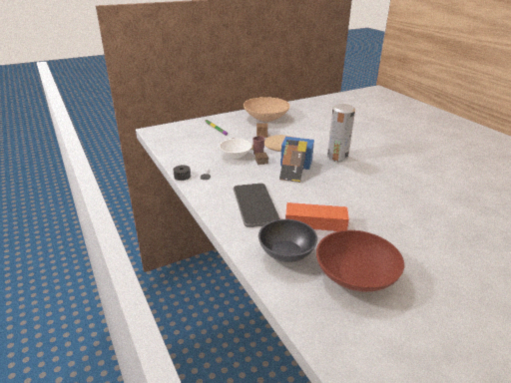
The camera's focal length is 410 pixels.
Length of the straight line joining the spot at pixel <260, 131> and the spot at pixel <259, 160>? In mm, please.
161 mm
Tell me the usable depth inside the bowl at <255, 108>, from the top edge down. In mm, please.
35 mm
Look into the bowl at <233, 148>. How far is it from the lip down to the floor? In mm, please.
26 mm
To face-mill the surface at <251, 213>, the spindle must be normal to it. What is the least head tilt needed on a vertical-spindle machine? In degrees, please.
0 deg
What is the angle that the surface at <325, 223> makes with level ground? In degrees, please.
90 deg
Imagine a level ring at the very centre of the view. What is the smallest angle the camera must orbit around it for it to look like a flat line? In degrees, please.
32 deg
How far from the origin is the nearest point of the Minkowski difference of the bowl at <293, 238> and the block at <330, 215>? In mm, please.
23 mm
